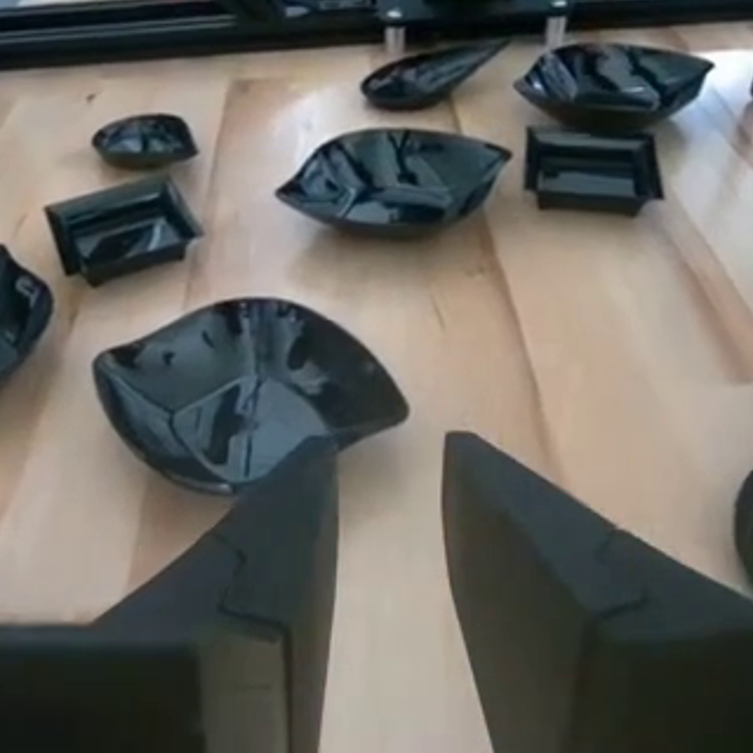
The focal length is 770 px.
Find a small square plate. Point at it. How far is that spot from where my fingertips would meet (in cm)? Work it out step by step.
Where the fingertips would meet: pixel (394, 465), depth ≈ 10.9 cm
Small square plate: pixel (125, 227), depth ≈ 35.7 cm
Forward = object depth − fingertip depth = 35.7 − 10.9 = 24.8 cm
Right of the fingertips ≈ -10.1 cm
Down from the fingertips ≈ -6.9 cm
Distance = √(forward² + right² + down²) = √(24.8² + (-10.1)² + (-6.9)²) = 27.7 cm
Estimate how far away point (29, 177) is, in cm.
42.1
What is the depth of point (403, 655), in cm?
21.0
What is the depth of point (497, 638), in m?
0.08
